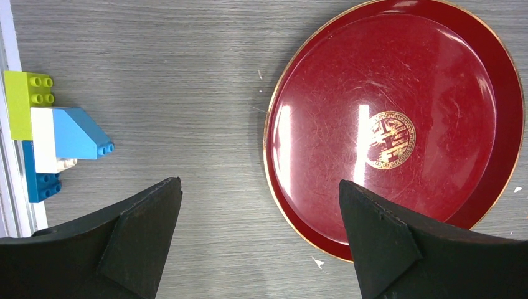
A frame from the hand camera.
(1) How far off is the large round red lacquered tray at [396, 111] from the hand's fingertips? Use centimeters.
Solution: Roughly 23.7 centimetres
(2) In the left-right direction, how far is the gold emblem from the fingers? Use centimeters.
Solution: 15.7 centimetres to the right
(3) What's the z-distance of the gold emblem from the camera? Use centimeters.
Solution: Roughly 32.0 centimetres
